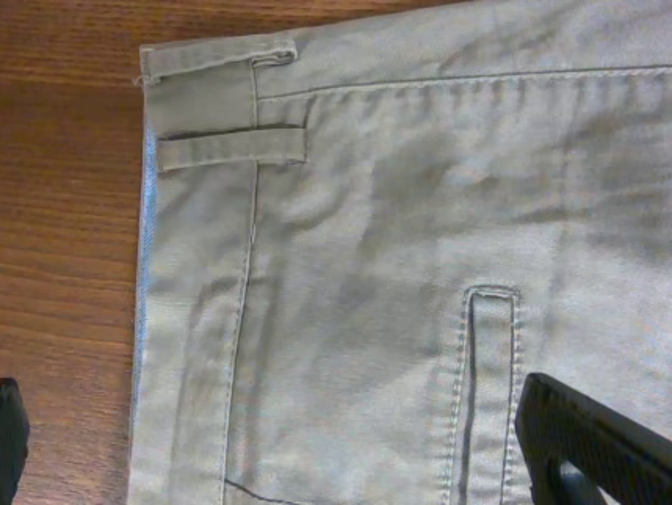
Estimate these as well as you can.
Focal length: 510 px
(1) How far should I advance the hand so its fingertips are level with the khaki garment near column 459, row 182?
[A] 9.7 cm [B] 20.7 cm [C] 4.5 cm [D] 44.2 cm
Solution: [A]
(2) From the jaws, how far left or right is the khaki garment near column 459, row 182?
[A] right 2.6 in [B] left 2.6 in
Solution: [A]
